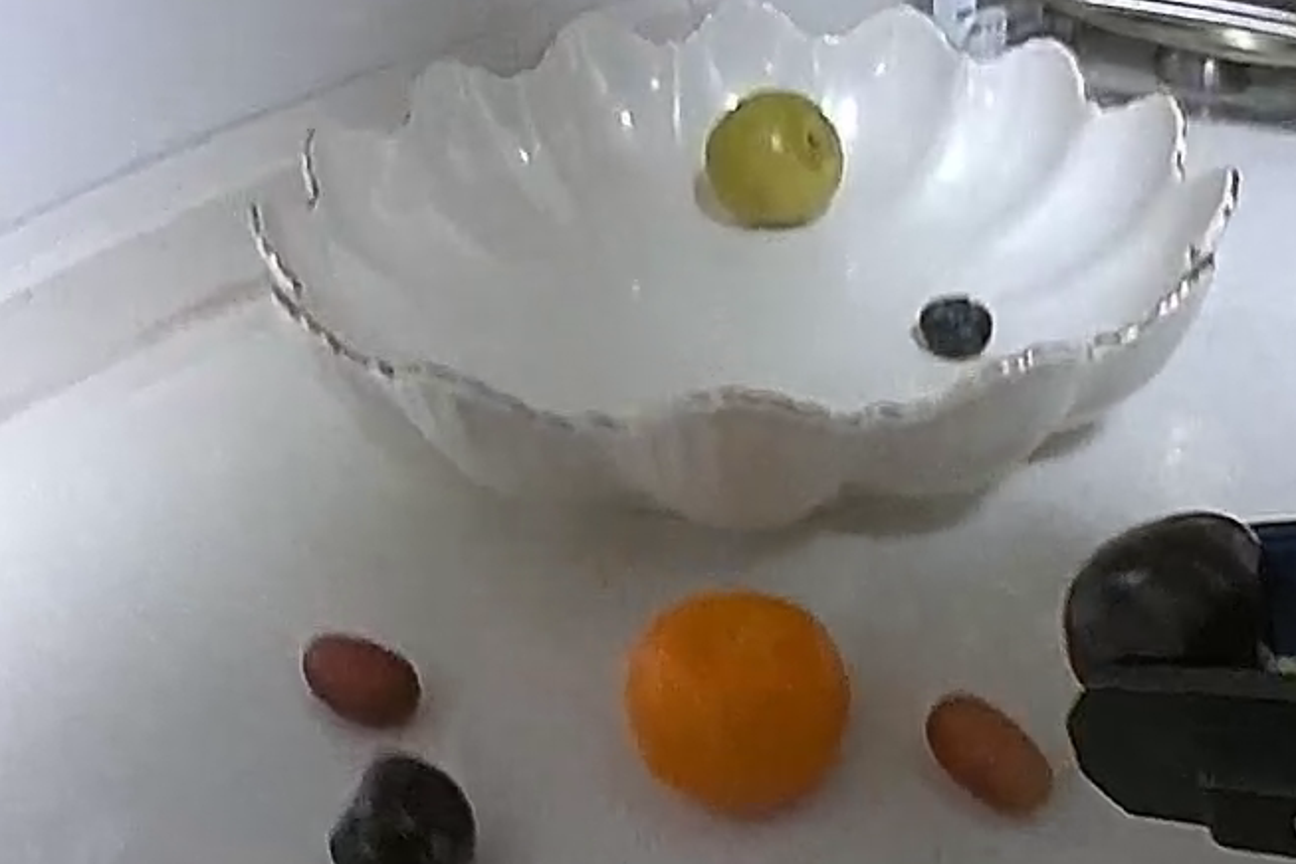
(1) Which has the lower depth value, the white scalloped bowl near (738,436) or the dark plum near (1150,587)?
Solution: That would be the dark plum.
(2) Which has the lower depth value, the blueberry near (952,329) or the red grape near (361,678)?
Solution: That would be the red grape.
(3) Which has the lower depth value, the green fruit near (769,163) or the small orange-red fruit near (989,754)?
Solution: That would be the small orange-red fruit.
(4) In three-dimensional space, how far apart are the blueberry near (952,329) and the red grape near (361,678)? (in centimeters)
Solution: They're about 19.5 cm apart.
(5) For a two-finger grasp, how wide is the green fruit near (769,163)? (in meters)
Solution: My estimate is 0.050 m.
